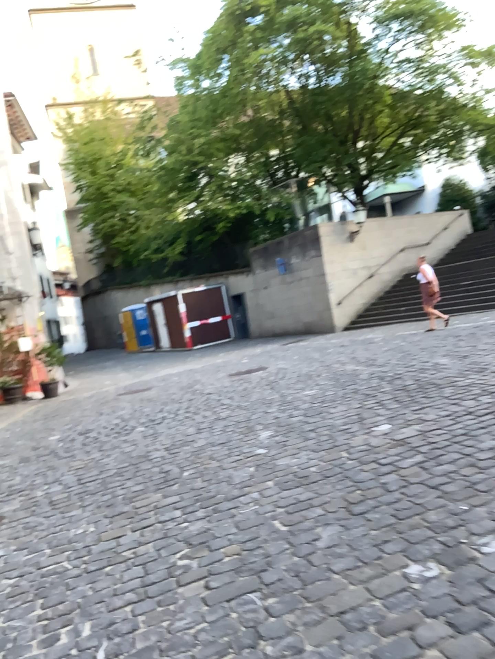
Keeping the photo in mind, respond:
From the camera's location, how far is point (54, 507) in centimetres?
411

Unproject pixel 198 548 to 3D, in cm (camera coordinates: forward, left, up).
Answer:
(289, 25, -119)

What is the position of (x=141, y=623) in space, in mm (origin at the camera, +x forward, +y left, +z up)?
(2332, 441, -1271)

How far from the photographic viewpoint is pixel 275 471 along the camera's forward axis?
388 cm

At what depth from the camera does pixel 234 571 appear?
258 centimetres

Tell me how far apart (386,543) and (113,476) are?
265 centimetres

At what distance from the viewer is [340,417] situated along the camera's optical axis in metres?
4.98

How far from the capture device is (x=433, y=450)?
3.63 meters

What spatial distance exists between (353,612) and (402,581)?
0.85 feet

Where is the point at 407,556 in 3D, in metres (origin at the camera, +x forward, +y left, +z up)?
(2.40, -0.70, -1.02)

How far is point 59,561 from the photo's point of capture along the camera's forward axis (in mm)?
3107

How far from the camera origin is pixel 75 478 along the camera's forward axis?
472 centimetres

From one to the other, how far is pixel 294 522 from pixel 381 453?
1071 millimetres

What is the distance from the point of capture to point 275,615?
2188mm

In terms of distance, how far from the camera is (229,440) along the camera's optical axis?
4.94 metres
